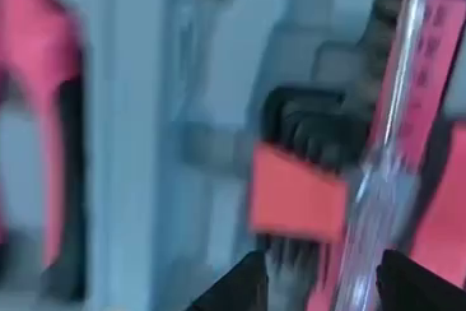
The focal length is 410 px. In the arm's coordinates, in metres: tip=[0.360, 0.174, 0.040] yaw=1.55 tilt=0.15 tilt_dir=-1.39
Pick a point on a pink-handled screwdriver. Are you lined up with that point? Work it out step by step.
Pink-handled screwdriver: pixel (448, 233)
Going straight down, the gripper lands at: (336, 248)
Offset right in the picture ≈ 0.034 m
Offset up in the picture ≈ 0.005 m
Picture right, in the arm's axes = (cos(yaw), sin(yaw)) = (cos(1.55), sin(1.55)) = (0.021, 1.000)
Picture up, in the arm's axes = (-sin(yaw), cos(yaw)) = (-1.000, 0.021)
Move = offset right × picture right + offset up × picture up = 0.034 × (0.021, 1.000) + 0.005 × (-1.000, 0.021) = (-0.004, 0.034) m
New position = tip + move = (0.360, 0.174) + (-0.004, 0.034) = (0.356, 0.208) m
Length of the move = √((-0.004)² + 0.034²) = 0.034 m
Lined up (within 0.02 m)? 0.034 ≥ 0.02, so no
